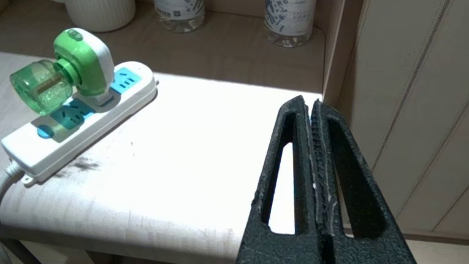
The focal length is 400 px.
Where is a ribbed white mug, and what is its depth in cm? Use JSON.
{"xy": [108, 6], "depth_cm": 57.3}
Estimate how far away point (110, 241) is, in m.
0.406
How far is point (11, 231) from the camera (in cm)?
41.7
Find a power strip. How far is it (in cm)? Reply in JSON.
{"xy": [54, 138], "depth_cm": 42.2}
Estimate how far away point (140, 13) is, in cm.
64.0
